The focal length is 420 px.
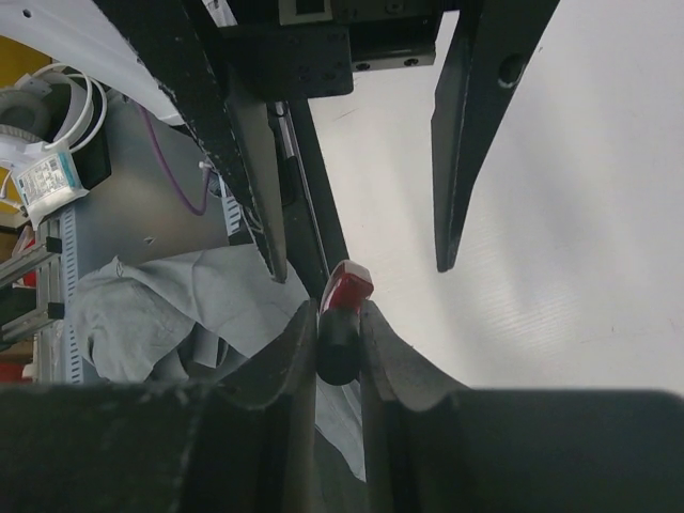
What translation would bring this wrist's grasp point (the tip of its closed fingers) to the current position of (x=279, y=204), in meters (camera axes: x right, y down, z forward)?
(-0.026, -0.042, 0.030)

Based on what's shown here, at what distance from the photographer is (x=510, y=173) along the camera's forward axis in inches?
16.80

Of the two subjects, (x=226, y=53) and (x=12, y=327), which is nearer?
(x=226, y=53)

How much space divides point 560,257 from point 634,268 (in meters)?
0.059

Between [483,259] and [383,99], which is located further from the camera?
[383,99]

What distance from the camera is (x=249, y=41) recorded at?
13.6 cm

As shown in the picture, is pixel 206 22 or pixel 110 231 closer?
pixel 206 22

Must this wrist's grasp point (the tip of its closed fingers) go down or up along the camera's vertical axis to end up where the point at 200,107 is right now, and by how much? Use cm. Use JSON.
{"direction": "up", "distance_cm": 6.5}

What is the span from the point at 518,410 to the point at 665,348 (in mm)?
408

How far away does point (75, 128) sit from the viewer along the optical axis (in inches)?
27.57

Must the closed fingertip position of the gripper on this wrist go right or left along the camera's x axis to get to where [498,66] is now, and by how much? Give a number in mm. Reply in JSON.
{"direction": "right", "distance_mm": 46}

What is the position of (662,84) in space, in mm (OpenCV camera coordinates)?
(293, -163, 380)

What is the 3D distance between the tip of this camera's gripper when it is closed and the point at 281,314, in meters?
0.319

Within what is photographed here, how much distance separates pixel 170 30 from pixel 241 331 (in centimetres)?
39.4

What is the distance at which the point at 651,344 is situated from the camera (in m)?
0.350

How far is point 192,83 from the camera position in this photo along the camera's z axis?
0.396ft

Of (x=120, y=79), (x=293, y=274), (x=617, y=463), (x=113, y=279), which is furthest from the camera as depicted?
(x=113, y=279)

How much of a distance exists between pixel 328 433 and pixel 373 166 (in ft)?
0.993

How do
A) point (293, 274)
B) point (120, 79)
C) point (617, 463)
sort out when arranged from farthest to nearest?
point (293, 274)
point (120, 79)
point (617, 463)

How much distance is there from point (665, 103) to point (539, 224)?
0.497 ft

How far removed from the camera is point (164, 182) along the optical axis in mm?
658

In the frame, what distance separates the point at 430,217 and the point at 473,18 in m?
0.351

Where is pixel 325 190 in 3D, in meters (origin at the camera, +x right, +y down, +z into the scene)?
(-0.022, -0.090, 0.525)

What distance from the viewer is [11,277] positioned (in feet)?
2.541

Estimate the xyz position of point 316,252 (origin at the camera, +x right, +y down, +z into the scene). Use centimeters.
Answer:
(-3.2, -1.1, 51.2)

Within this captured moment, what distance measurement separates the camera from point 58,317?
710 millimetres

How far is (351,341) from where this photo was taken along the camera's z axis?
0.133 metres
